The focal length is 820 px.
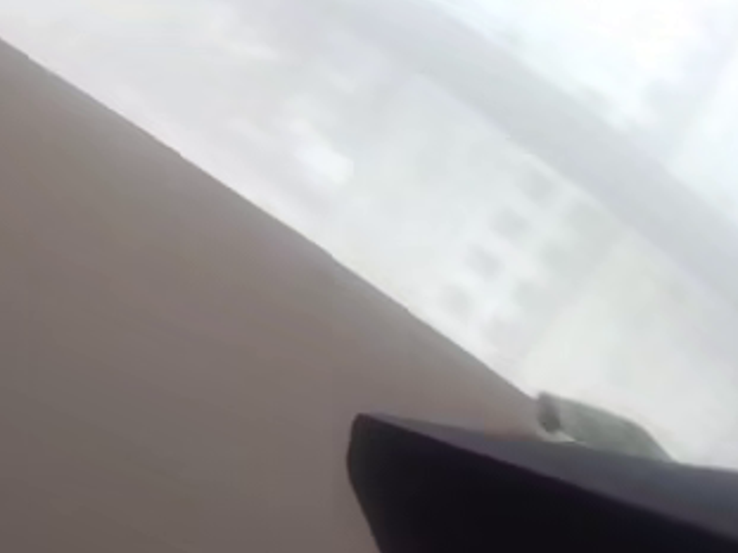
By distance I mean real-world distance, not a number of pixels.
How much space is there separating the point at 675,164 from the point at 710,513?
675 millimetres

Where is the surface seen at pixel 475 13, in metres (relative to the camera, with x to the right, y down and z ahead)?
(0.100, -0.218, 0.671)

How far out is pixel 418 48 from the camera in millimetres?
686

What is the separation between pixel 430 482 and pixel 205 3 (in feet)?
2.209

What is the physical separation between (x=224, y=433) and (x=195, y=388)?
0.088 feet

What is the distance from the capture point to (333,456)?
0.361 meters

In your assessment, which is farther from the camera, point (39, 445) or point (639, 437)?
point (639, 437)

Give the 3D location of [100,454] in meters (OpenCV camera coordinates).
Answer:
(-0.091, 0.064, 0.270)

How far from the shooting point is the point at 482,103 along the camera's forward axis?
0.692m

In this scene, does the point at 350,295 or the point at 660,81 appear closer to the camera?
the point at 350,295

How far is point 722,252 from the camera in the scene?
0.689 meters

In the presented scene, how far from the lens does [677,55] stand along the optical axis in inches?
25.82

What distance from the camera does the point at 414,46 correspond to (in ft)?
2.250

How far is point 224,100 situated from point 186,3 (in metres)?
0.096

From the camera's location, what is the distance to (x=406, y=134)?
70.7 cm

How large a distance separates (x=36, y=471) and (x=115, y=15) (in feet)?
1.868

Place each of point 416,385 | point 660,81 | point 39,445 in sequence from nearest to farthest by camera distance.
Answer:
point 39,445
point 416,385
point 660,81

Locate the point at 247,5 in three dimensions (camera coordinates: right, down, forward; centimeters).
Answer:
(-10.0, -23.9, 69.0)

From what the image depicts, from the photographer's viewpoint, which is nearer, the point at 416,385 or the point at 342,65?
the point at 416,385

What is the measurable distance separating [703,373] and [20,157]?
24.14 inches

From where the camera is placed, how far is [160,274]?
1.329 ft

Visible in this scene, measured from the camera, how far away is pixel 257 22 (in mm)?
694

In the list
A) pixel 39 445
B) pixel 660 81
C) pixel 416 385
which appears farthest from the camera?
pixel 660 81
